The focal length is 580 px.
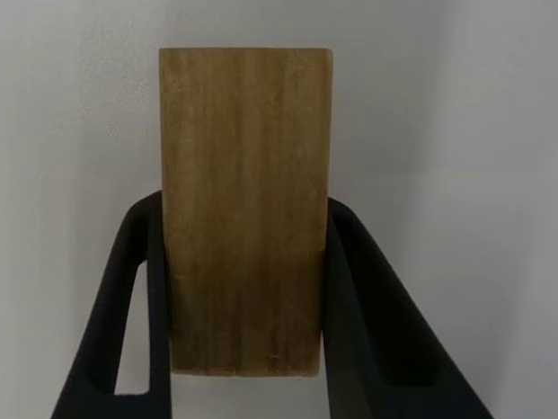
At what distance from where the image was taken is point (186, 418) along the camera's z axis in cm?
14.6

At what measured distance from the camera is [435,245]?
5.72 inches

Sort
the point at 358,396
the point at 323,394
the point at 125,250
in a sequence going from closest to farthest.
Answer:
the point at 358,396
the point at 125,250
the point at 323,394

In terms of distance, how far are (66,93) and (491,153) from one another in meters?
0.10

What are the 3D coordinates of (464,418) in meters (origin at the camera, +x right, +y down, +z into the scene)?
(0.022, 0.026, 0.073)

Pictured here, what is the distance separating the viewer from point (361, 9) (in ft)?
0.43

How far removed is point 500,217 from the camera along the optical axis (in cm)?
14.6

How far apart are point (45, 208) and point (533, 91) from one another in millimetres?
114

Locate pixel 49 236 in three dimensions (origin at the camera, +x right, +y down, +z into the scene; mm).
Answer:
(-54, 6, 131)

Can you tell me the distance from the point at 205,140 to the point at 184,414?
0.08 meters

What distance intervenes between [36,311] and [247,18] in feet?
0.28

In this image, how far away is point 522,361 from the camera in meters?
0.16

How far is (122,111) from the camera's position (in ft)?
0.42

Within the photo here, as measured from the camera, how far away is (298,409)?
0.15 meters

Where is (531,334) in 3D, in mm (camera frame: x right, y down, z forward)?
(63, 32, 155)

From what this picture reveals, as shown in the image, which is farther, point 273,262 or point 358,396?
point 273,262

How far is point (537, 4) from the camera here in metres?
0.14

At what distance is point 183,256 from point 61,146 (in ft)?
0.15

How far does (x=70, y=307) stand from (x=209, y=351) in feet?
0.16

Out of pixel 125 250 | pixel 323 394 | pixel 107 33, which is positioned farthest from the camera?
pixel 323 394

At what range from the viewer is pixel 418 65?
5.32 inches

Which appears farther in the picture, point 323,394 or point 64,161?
point 323,394
